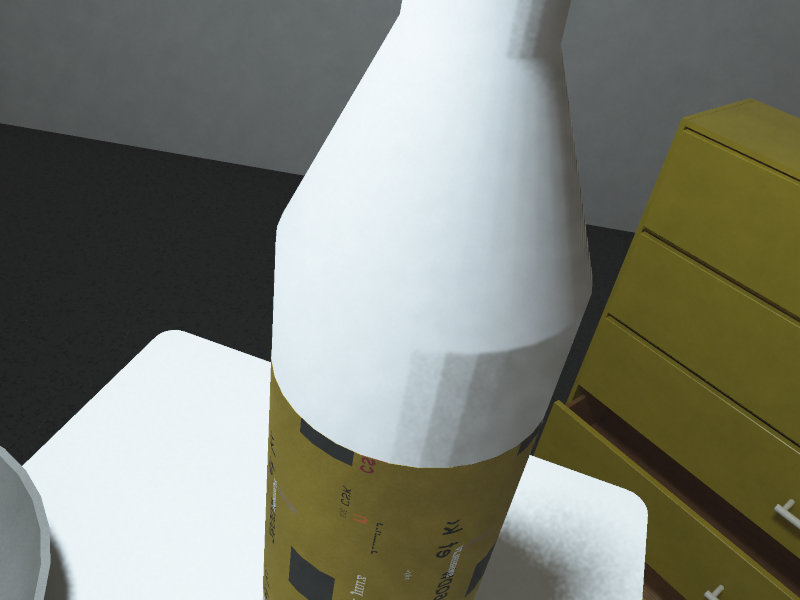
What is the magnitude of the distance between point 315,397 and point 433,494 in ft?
0.122

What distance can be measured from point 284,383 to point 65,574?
0.591ft

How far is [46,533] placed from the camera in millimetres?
249

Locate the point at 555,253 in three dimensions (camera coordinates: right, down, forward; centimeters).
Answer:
(3.2, -0.9, 14.1)

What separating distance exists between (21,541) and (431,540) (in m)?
0.170

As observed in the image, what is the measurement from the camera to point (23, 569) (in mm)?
250

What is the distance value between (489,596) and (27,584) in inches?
7.08

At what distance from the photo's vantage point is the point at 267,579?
0.230 meters

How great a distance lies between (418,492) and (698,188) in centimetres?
92.2

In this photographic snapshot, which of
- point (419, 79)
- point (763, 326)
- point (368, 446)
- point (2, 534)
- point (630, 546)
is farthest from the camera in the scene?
point (763, 326)

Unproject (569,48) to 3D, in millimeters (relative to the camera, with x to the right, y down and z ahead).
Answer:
(510, -757, 2095)

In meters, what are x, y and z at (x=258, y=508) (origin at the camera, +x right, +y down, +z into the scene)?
(-0.065, 0.095, 0.318)

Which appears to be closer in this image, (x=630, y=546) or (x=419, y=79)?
(x=419, y=79)

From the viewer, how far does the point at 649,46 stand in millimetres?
2069

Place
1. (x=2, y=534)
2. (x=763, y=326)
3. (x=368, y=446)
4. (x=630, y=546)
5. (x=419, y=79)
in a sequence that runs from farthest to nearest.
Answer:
(x=763, y=326) → (x=630, y=546) → (x=2, y=534) → (x=368, y=446) → (x=419, y=79)

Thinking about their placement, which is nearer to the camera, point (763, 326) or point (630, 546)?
point (630, 546)

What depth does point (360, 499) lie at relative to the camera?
0.554 ft

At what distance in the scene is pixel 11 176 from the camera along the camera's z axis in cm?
217.2

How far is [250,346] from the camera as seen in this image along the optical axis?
1.717m

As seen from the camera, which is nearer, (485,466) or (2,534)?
(485,466)

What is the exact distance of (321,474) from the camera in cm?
17.1

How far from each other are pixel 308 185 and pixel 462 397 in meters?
0.056

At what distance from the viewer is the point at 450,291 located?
13.4 centimetres
